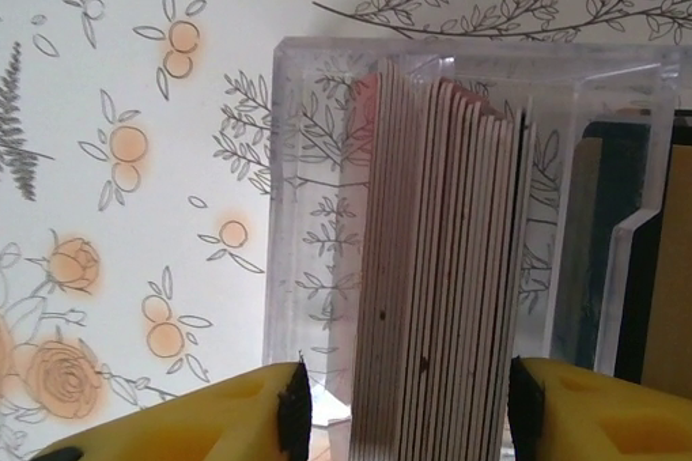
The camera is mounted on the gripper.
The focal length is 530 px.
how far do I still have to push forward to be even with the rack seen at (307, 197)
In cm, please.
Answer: Along the tool axis, the rack seen at (307, 197) sits beyond the tool tip by 6.4 centimetres.
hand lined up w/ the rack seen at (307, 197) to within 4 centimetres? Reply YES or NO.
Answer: YES.
